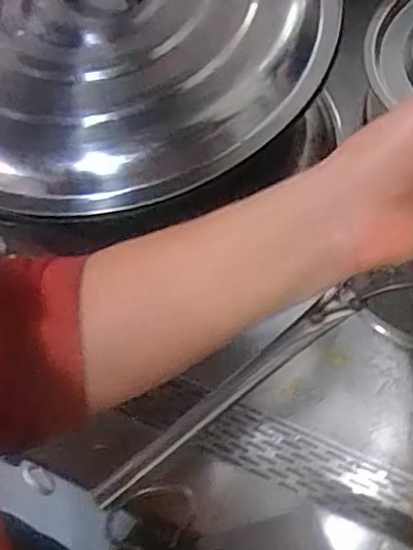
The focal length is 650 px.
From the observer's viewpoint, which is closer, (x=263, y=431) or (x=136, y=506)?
(x=136, y=506)

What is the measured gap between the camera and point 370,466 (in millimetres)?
550

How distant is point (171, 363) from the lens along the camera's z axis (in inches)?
13.99

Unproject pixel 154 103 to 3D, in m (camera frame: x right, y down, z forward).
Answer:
(-0.040, -0.137, 0.543)

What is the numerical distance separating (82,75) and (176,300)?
11.70 inches

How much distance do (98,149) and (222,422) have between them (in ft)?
0.869

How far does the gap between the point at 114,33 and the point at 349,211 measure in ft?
1.211

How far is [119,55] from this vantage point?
1.857ft

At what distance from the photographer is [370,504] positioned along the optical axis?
53.7cm

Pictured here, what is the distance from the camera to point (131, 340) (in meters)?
0.349

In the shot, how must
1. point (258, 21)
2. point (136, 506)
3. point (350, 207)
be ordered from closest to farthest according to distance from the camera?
point (350, 207) < point (136, 506) < point (258, 21)

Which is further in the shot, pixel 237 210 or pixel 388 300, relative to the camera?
pixel 388 300

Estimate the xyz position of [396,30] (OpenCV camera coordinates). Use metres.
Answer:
(0.199, -0.254, 0.685)

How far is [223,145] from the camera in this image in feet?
1.784

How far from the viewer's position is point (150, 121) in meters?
0.539

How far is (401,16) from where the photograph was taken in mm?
676

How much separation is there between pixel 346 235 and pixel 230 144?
25.7cm

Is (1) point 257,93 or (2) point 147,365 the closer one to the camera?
(2) point 147,365

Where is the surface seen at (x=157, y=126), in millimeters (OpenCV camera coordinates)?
(-38, -119, 541)

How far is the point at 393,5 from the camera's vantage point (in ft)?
2.214

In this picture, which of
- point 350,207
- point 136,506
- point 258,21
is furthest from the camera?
point 258,21

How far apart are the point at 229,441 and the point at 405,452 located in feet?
0.538

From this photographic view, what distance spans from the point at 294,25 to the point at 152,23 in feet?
0.410
